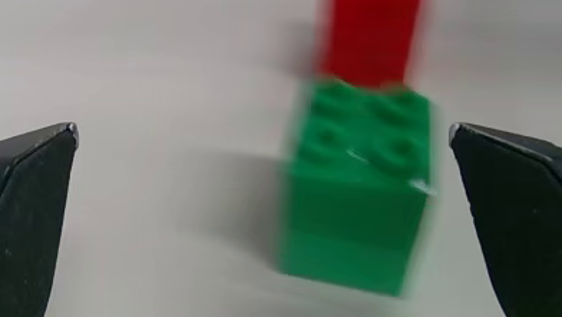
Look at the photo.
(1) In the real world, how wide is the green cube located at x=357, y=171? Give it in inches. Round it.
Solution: 1
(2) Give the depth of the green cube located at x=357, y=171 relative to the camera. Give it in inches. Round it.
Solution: 4
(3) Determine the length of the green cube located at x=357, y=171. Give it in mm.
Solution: 45
